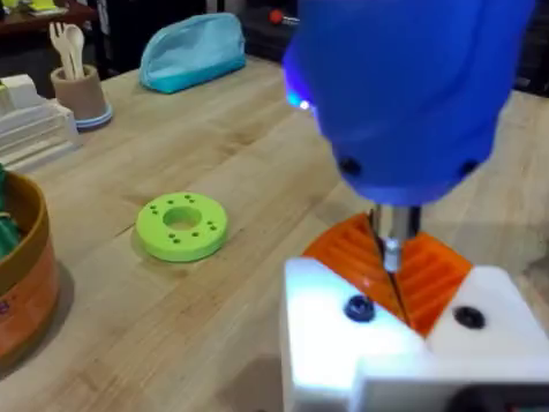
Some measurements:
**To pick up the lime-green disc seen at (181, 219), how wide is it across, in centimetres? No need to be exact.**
~9 centimetres

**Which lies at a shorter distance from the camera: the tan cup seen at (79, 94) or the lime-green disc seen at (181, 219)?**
the lime-green disc

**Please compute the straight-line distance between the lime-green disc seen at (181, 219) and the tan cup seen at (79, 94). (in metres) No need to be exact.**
~0.25 metres

